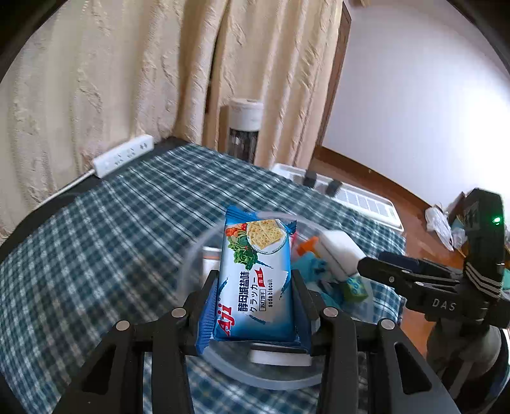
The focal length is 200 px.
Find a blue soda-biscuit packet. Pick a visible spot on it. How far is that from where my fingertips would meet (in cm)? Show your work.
Where the fingertips would meet: at (256, 275), depth ~ 13.1 cm
Blue soda-biscuit packet: at (254, 305), depth ~ 10.1 cm
Ahead = object depth - fingertip depth = 10.1 - 13.1 = -3.0 cm
Right of the fingertips ~ -0.1 cm
Down from the fingertips ~ 1.0 cm
Distance = sqrt(ahead**2 + right**2 + down**2) = sqrt((-3.0)**2 + (-0.1)**2 + 1.0**2) = 3.2 cm
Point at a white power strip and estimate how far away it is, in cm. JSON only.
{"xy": [123, 154], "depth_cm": 39.4}
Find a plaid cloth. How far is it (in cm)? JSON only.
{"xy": [103, 262], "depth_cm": 21.5}
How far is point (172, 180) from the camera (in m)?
0.37
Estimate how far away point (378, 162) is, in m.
2.14
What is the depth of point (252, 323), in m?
0.10
